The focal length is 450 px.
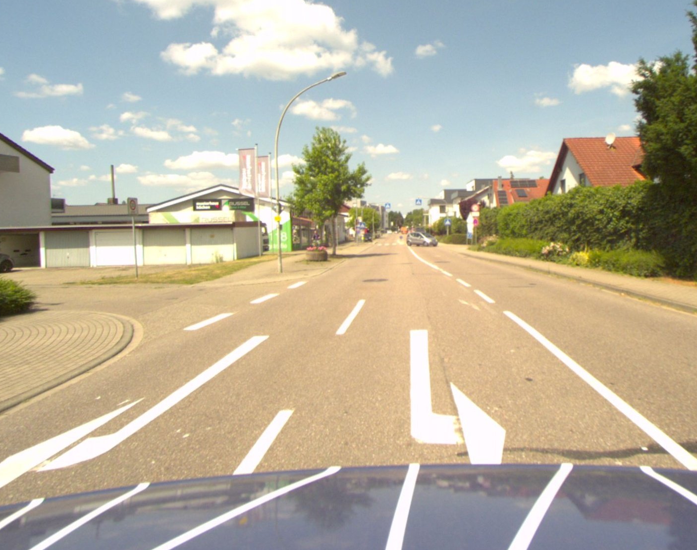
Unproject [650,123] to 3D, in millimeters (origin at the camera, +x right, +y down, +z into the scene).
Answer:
(7765, -3876, 10271)

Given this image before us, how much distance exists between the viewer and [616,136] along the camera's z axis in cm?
2775

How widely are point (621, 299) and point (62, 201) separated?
44.4 metres

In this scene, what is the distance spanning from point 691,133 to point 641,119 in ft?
8.05

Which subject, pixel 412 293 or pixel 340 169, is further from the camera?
pixel 340 169

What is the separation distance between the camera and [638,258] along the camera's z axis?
12657 mm

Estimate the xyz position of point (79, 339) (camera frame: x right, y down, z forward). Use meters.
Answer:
(-4.54, 1.07, 8.76)

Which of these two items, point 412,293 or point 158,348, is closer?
point 158,348

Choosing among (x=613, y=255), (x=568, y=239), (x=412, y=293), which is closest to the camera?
(x=412, y=293)

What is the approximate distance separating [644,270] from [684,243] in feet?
4.05

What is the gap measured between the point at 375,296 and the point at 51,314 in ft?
25.5

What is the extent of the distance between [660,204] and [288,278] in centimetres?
1282

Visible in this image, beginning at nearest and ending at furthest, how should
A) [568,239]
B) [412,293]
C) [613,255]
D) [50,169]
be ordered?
[412,293] < [613,255] < [568,239] < [50,169]

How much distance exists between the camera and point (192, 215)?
34598 mm

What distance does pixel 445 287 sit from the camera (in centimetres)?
1292

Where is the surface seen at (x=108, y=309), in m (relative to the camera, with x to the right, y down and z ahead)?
(-5.87, 0.80, 12.54)

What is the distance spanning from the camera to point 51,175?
131 ft

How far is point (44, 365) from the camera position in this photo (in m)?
7.06

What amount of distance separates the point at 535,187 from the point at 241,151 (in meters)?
41.3

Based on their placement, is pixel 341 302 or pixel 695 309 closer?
pixel 695 309

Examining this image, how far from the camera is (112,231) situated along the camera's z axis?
28.7 m

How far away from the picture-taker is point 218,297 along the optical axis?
13683 millimetres

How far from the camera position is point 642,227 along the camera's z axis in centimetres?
1256
